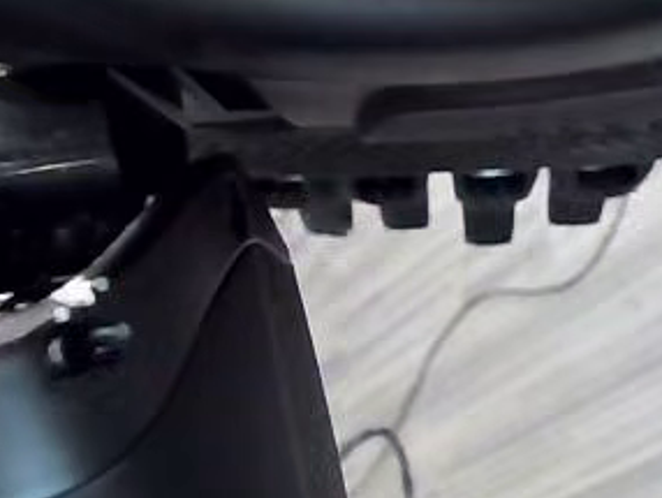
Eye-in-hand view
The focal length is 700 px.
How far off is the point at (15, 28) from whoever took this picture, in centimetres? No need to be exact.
6cm
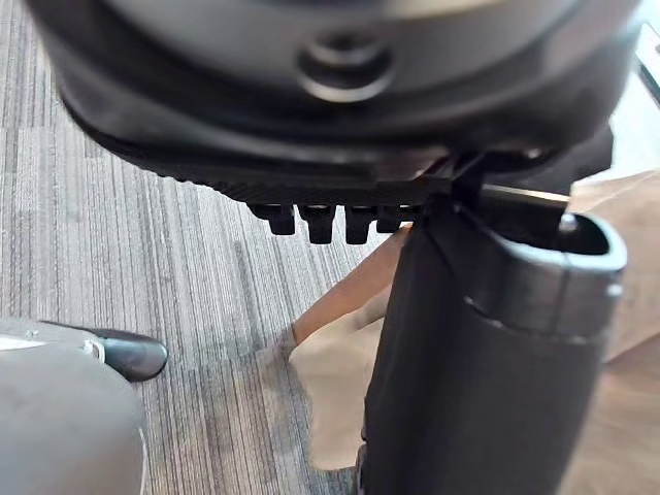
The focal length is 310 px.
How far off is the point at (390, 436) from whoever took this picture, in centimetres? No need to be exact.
6cm
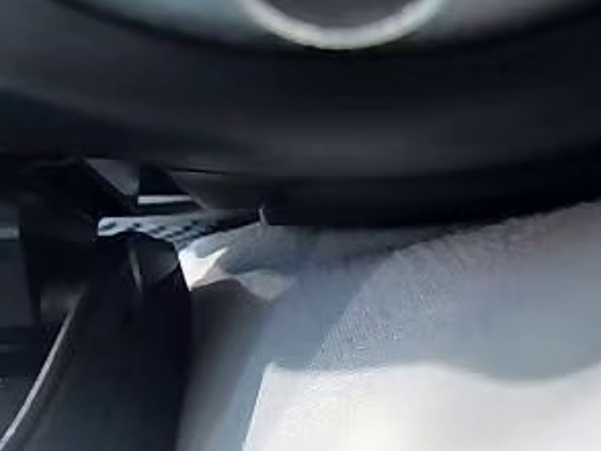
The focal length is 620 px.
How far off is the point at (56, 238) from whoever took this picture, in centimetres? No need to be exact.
7cm
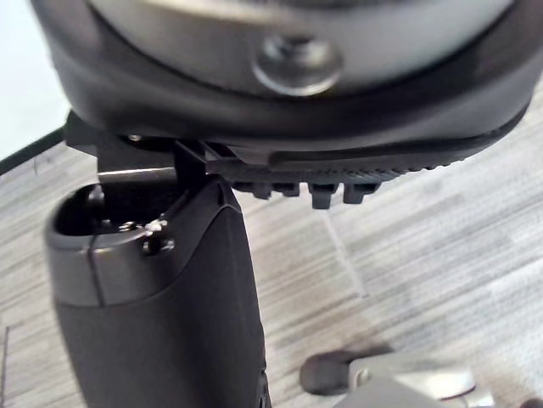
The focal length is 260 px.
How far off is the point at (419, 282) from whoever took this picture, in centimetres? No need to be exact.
53cm
